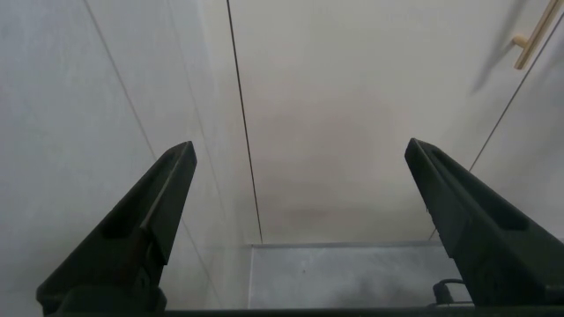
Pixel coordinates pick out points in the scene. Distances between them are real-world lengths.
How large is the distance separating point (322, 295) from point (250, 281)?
17.1 cm

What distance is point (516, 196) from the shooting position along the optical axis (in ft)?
1.727

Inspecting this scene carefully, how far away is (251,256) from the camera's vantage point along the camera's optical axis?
2.365 ft

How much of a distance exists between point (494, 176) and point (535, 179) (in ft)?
0.234

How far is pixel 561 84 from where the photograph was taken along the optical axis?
0.363 meters

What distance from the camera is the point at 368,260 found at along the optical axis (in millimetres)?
721

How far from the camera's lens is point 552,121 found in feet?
1.328

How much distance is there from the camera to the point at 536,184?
0.501 m

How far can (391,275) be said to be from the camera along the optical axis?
0.701 metres

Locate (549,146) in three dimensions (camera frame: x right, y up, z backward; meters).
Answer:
(0.413, 0.024, -0.438)

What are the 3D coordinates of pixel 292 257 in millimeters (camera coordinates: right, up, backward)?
(28, -239, -722)

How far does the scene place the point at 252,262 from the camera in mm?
711

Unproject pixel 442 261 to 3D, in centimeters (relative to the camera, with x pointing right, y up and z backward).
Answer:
(40.9, -25.2, -72.1)

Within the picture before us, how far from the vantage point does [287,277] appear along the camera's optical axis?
0.692m
